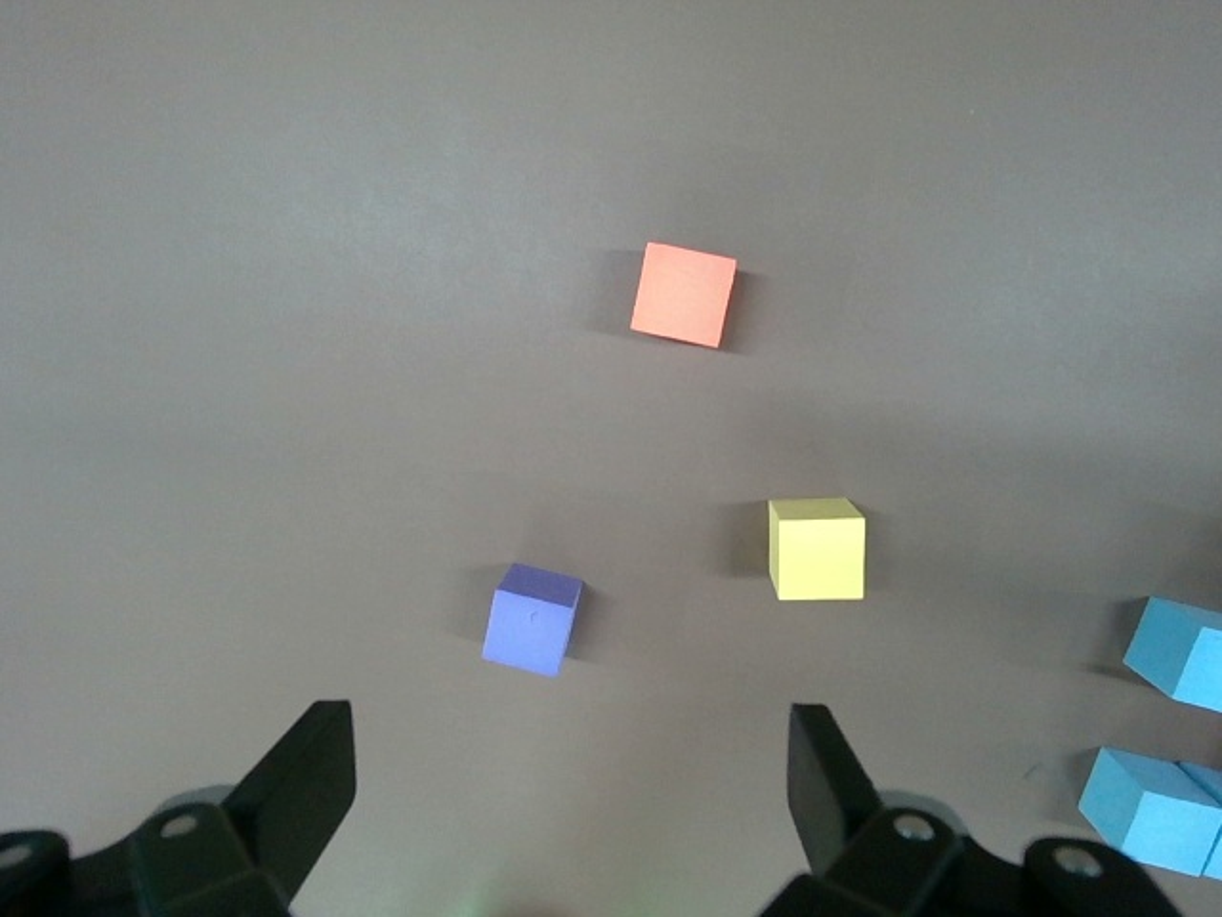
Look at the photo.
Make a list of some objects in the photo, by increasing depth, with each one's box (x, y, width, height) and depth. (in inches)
- orange cube: [630, 243, 107, 105]; 19.9 in
- yellow cube: [769, 499, 96, 101]; 20.7 in
- light blue cube: [1125, 598, 97, 115]; 21.2 in
- light blue cube: [1079, 747, 143, 130]; 21.7 in
- purple cube: [483, 564, 99, 112]; 22.0 in

